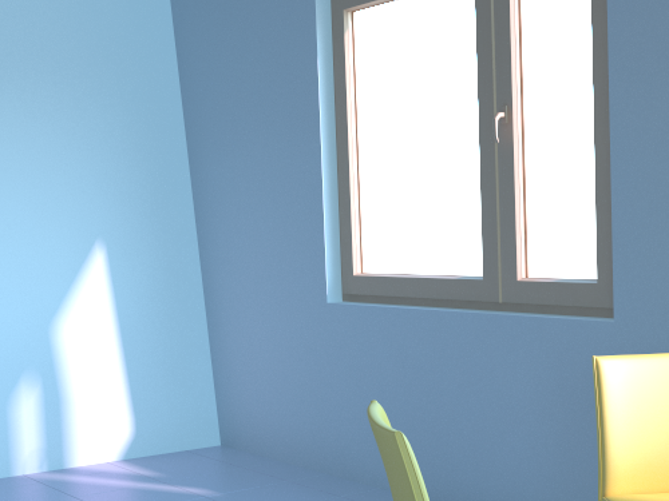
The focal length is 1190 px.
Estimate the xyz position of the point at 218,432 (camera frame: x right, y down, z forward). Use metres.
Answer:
(-0.55, 0.86, 5.56)

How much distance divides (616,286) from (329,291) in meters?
1.49

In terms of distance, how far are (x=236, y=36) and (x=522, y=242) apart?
6.14ft

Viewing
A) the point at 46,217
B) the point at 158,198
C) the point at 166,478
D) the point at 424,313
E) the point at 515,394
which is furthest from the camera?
the point at 158,198

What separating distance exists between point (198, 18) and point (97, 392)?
1783 millimetres

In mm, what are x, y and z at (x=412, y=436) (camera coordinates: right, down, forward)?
(290, 692, 4402)

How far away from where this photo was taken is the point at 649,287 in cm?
349

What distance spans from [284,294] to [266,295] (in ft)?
0.46

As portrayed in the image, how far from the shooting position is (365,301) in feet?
15.5

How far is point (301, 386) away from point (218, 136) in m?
1.24

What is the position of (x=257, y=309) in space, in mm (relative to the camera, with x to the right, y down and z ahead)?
(-341, 261, 5232)

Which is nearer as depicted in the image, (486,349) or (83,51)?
(486,349)

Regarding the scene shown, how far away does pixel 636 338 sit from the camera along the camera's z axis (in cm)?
354

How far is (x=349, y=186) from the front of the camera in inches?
186

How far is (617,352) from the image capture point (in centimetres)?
360

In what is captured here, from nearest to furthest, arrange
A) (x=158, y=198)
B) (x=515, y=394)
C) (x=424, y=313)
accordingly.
1. (x=515, y=394)
2. (x=424, y=313)
3. (x=158, y=198)

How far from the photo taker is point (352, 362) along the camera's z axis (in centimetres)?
468

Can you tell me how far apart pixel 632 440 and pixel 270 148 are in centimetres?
257

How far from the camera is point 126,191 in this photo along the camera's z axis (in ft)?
17.9

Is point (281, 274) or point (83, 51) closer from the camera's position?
point (281, 274)

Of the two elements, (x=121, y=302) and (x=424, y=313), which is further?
(x=121, y=302)

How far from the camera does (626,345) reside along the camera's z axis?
357 cm

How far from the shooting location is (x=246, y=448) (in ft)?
17.6
